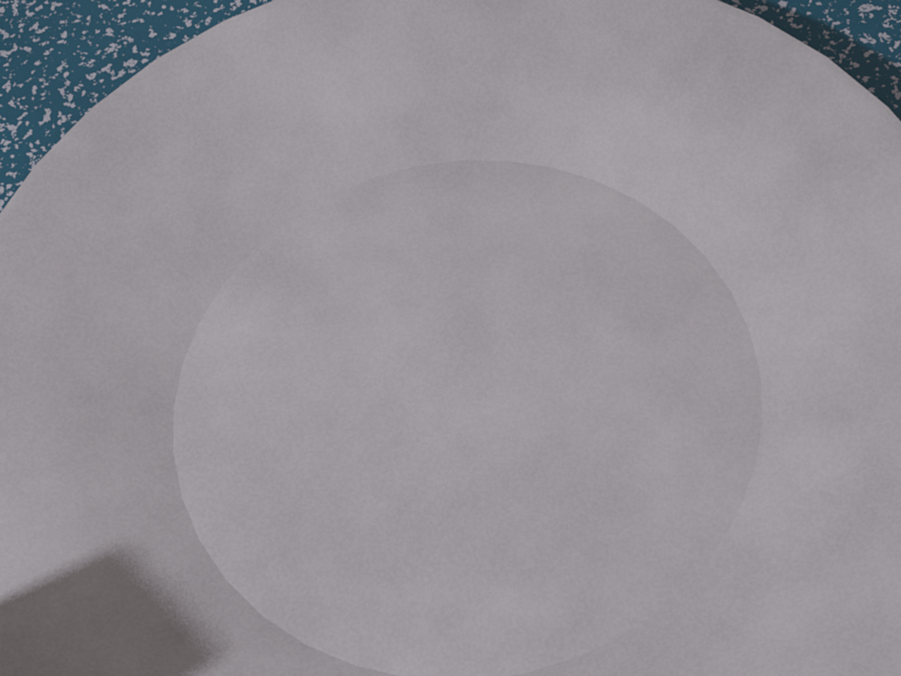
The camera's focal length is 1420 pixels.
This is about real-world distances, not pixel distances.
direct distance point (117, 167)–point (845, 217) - 0.166 meters
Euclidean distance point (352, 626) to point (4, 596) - 0.068 meters
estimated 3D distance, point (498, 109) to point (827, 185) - 0.081 meters
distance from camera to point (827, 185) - 0.314 meters
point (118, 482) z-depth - 0.300 meters
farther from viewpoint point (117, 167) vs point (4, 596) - Point (117, 167)
